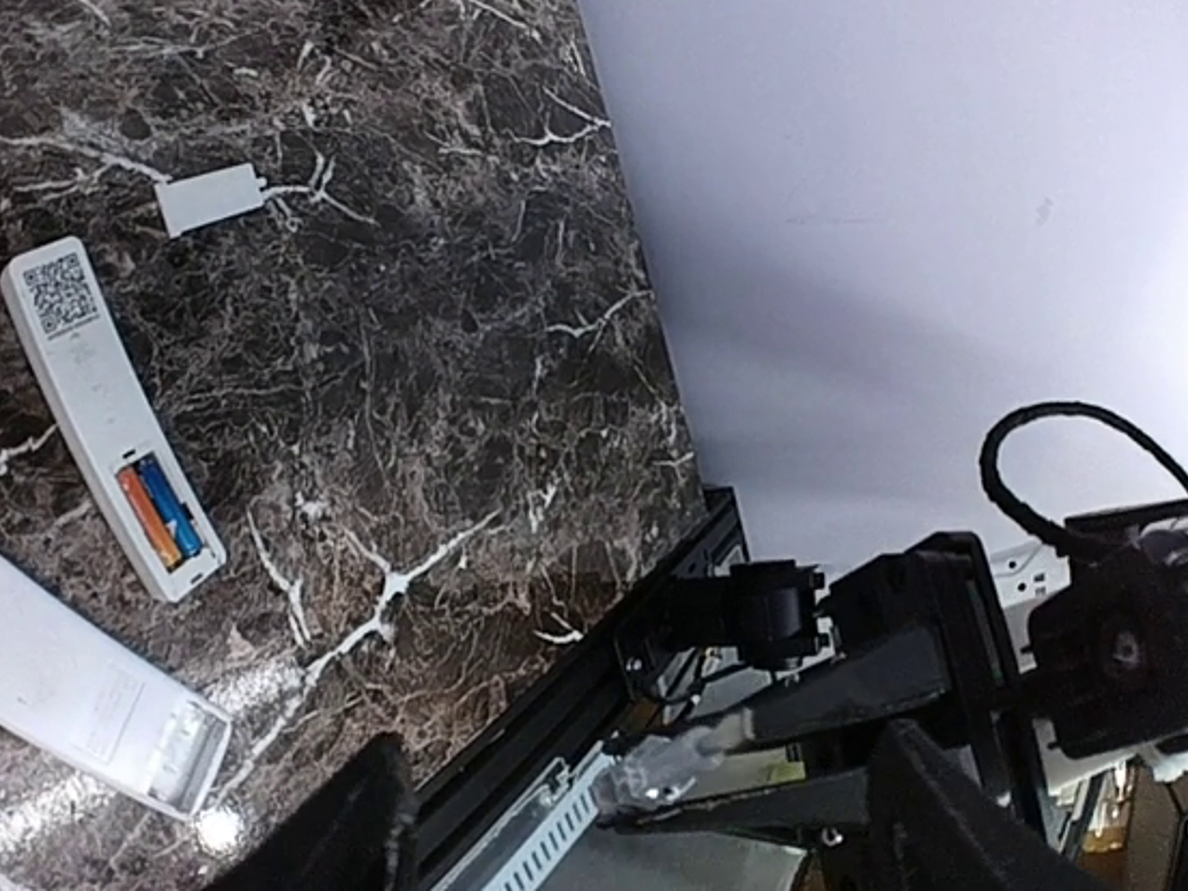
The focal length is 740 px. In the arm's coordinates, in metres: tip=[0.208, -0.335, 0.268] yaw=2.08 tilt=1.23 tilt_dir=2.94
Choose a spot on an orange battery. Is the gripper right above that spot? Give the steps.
Orange battery: pixel (132, 483)
Spot straight below the gripper: (645, 768)
Gap right in the image ≈ 0.020 m, after correcting for the viewing angle (in raw pixels, the point is left of the landing spot)
Gap up in the image ≈ 0.069 m
Image right, in the arm's axes = (cos(yaw), sin(yaw)) = (cos(2.08), sin(2.08)) = (-0.487, 0.873)
Image up, in the arm's axes = (-sin(yaw), cos(yaw)) = (-0.873, -0.487)
Move = gap right · image right + gap up · image up = 0.020 · (-0.487, 0.873) + 0.069 · (-0.873, -0.487) = (-0.070, -0.016) m
Goal = tip + move = (0.208, -0.335) + (-0.070, -0.016) = (0.138, -0.351) m
Distance to move = √((-0.070)² + (-0.016)²) = 0.072 m
Lined up (within 0.02 m)? 0.072 ≥ 0.02, so no
